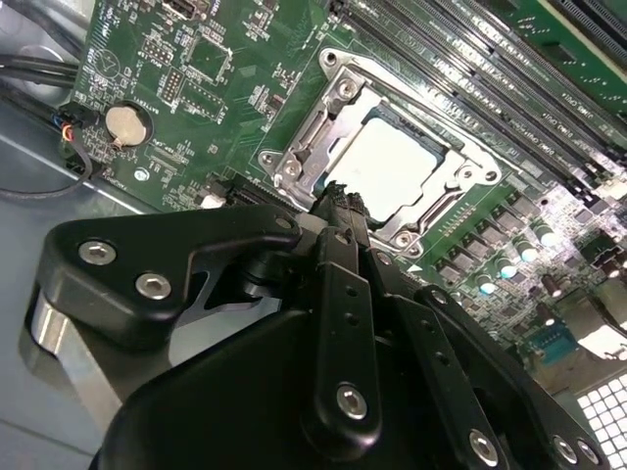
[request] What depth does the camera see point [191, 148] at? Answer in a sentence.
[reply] I'd estimate 19.6 cm.
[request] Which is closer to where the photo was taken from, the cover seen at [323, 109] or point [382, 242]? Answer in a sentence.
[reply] The cover seen at [323, 109] is nearer the lens.
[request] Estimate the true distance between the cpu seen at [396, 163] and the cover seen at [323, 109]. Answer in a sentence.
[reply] It's about 4.1 cm.
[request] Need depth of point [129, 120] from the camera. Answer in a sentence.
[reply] That's 18.4 cm.
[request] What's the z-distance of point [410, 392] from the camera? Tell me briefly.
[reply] About 7.9 cm.
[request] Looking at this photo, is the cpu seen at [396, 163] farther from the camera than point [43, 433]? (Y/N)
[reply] Y
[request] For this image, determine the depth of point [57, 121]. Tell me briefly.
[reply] About 17.5 cm.
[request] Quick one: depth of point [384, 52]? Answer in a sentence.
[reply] Its depth is about 16.1 cm.
